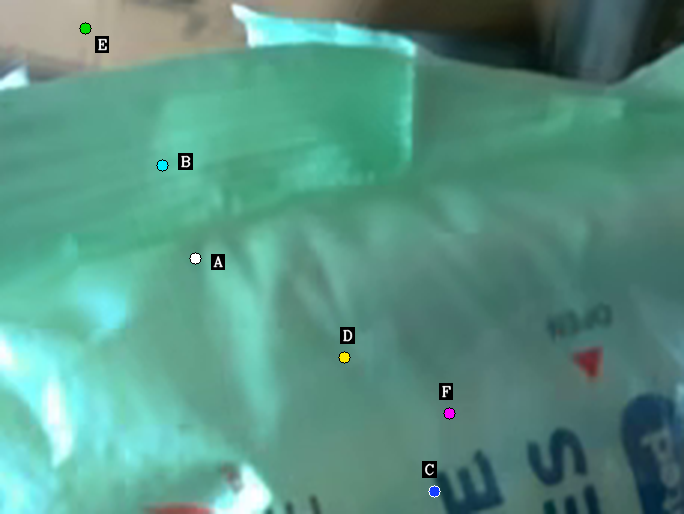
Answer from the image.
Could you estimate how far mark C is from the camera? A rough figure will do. 0.06m
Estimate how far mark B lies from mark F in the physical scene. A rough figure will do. 0.03m
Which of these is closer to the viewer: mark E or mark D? Mark D
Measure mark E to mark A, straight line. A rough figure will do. 0.95m
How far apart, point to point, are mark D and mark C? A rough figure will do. 0.01m
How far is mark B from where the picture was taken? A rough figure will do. 0.08m
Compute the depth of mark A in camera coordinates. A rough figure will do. 0.08m
